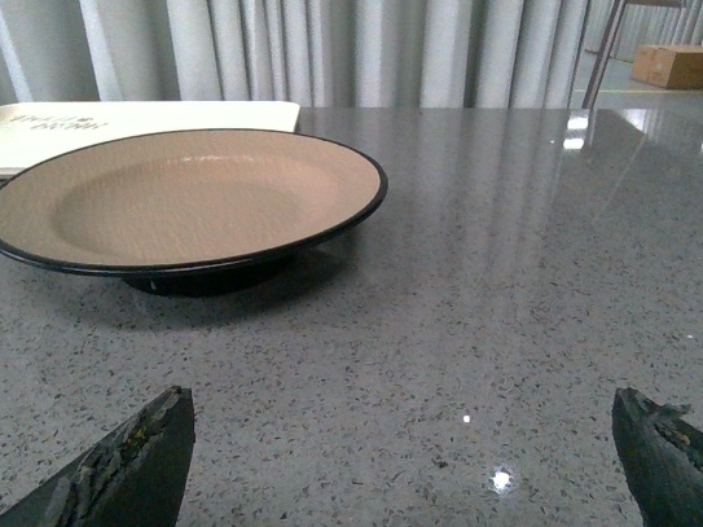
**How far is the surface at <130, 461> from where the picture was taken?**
0.076 metres.

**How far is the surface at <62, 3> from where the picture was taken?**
0.688 metres.

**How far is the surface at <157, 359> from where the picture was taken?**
0.233 metres.

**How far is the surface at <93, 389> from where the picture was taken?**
0.215 metres.

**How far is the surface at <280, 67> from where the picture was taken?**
0.703 metres.

